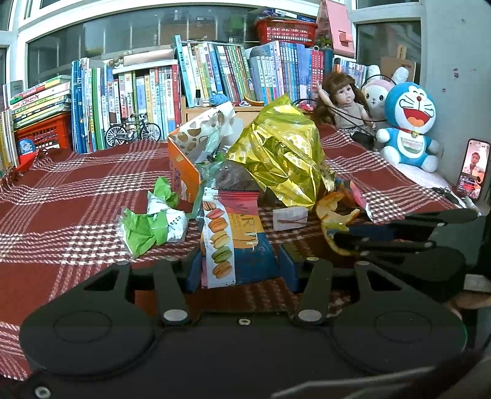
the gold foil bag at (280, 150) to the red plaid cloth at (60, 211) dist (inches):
14.0
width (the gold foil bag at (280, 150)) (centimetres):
12.1
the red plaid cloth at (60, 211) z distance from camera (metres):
0.283
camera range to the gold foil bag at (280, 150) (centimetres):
29.2
